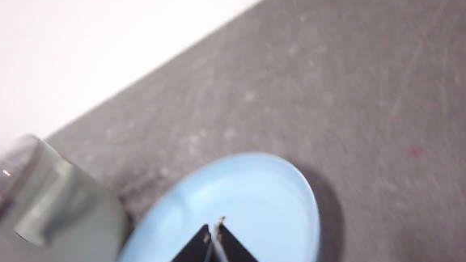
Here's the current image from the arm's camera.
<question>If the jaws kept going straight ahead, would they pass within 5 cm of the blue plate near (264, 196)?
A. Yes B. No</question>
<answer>B</answer>
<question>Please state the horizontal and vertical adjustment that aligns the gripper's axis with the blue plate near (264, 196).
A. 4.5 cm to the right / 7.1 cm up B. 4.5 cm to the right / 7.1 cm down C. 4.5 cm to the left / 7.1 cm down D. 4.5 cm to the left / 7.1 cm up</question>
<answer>B</answer>
